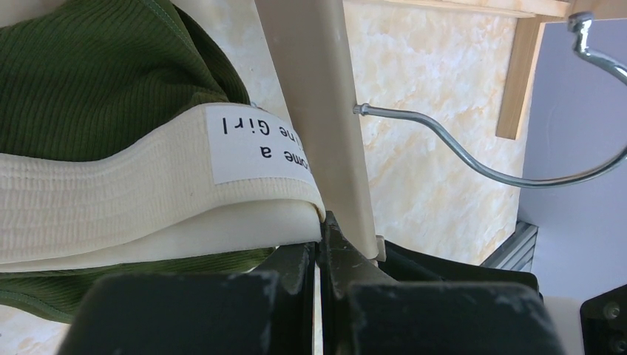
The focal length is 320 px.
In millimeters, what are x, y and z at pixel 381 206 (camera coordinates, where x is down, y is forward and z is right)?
(27, 301, 59)

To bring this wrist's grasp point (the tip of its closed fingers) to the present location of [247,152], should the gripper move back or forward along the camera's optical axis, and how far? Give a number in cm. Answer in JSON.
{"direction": "back", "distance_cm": 4.4}

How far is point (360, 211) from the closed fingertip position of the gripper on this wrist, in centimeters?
2.0

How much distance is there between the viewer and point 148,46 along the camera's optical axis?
0.13 metres

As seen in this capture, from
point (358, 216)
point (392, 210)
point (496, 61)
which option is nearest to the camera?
point (358, 216)

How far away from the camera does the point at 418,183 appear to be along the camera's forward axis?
32.5 cm

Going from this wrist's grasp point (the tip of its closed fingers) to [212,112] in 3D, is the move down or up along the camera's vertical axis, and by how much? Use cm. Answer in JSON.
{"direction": "up", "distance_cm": 4.1}

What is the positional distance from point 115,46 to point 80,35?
0.036 ft

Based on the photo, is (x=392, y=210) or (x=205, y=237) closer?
(x=205, y=237)

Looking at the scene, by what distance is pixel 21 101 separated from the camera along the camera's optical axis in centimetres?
11.1

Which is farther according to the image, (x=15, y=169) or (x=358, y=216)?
(x=358, y=216)

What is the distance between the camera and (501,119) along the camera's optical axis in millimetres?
379

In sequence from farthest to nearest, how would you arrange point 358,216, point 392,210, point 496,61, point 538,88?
point 538,88
point 496,61
point 392,210
point 358,216

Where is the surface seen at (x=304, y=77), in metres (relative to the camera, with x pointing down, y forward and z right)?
(-0.037, 0.116, -0.005)

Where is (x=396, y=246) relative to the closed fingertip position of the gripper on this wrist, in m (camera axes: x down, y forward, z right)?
(0.024, 0.052, 0.049)

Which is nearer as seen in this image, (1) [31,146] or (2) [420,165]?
(1) [31,146]

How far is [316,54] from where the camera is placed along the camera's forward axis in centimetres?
10.9

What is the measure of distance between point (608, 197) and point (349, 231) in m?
0.51

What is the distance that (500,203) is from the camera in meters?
0.46

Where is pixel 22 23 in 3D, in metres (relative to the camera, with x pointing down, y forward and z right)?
(-0.051, 0.106, -0.099)

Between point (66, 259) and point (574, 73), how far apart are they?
0.56m

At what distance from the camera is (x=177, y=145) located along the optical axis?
10.8 centimetres

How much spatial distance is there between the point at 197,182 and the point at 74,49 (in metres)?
0.07

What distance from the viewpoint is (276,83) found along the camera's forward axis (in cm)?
20.1

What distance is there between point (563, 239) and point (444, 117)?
41.6cm

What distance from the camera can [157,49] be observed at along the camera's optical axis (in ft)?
0.43

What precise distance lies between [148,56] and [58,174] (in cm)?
5.7
